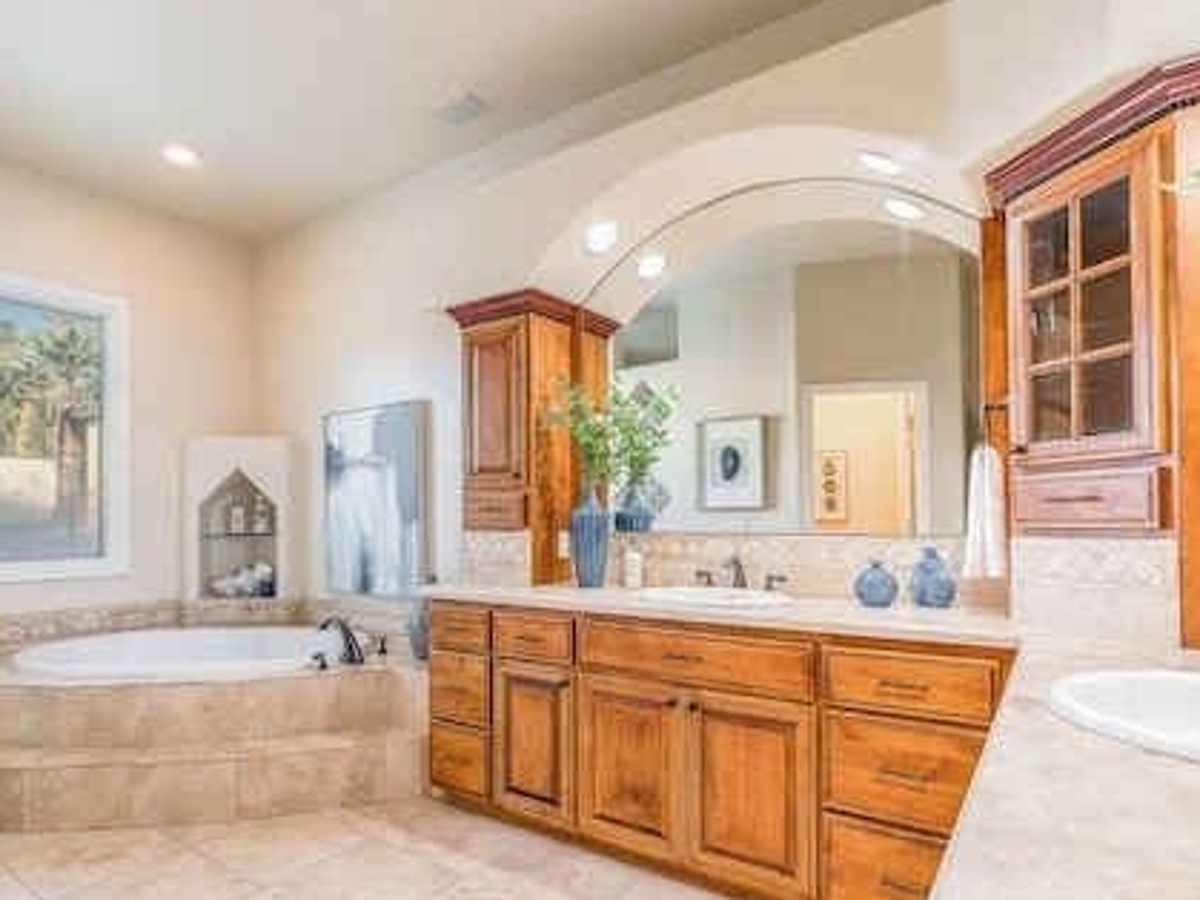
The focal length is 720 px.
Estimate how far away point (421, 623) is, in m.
3.420
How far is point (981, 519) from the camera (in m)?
2.119
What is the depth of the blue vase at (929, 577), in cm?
230.5
